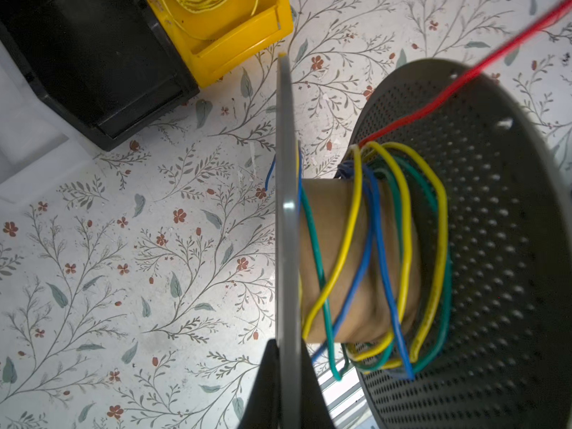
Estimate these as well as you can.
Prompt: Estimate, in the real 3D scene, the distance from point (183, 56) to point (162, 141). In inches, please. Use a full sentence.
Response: The 3D distance between point (183, 56) and point (162, 141) comes to 3.8 in.

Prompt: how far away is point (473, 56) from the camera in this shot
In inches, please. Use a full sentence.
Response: Point (473, 56) lies at roughly 12.1 in from the camera.

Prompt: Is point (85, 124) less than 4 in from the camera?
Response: no

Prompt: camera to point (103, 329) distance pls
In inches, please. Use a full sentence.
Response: Measured from the camera, point (103, 329) is 11.9 in away.

